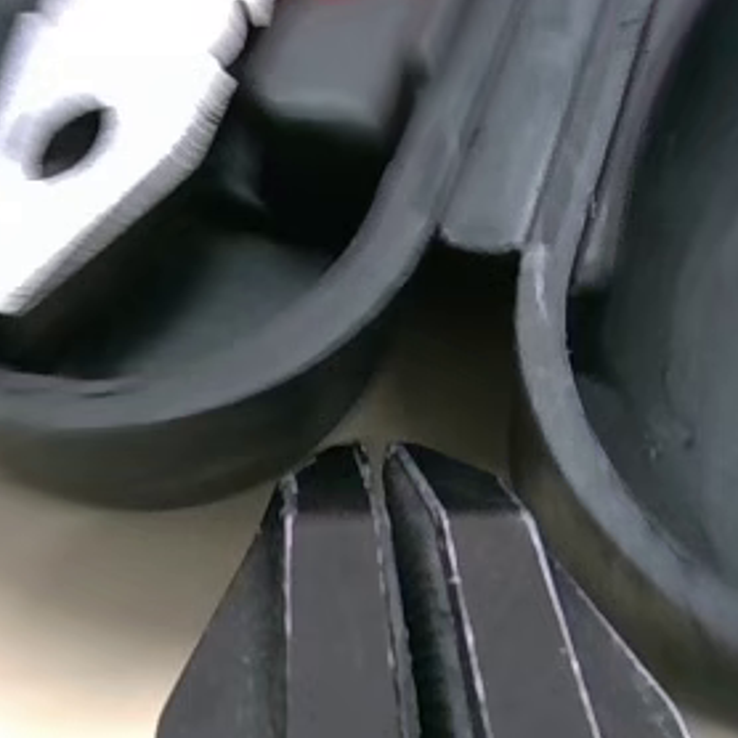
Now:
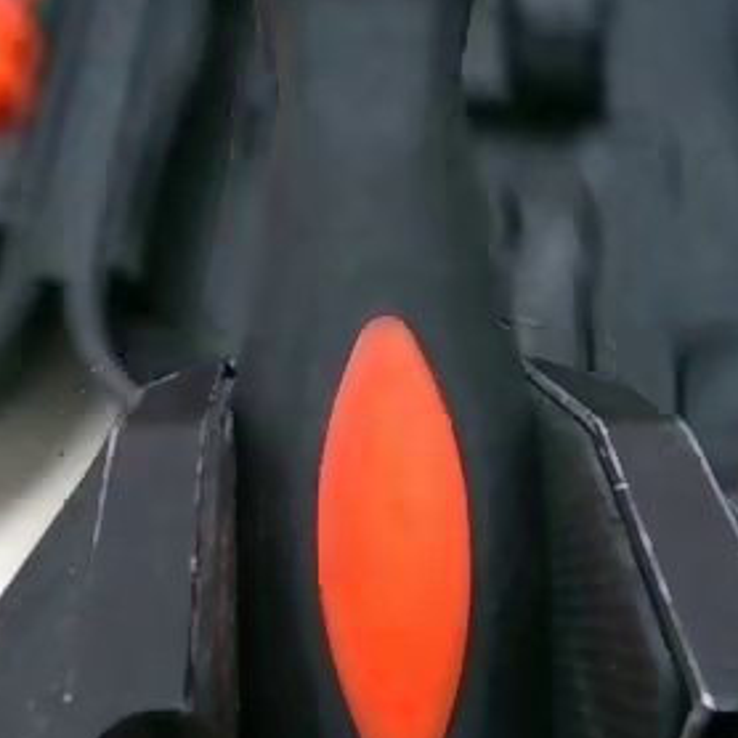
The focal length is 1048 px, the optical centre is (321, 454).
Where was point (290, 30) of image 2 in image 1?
moved
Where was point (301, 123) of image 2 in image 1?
moved
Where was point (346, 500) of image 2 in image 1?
moved
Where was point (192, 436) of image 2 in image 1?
on the gripper
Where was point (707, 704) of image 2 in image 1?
on the gripper
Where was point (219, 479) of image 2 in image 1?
on the gripper
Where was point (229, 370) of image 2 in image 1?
on the gripper
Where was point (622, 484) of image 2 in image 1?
on the gripper
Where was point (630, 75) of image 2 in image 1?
out of view
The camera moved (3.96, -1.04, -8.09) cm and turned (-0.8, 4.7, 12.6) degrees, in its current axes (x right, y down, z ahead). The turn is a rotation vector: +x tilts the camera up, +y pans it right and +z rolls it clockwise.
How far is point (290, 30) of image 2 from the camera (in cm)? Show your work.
Same point in image 1: it moved, so can't triangulate
Depth by eye ≈ 9.0 cm
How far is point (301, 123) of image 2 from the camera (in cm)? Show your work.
Same point in image 1: it moved, so can't triangulate
Depth by eye ≈ 8.9 cm
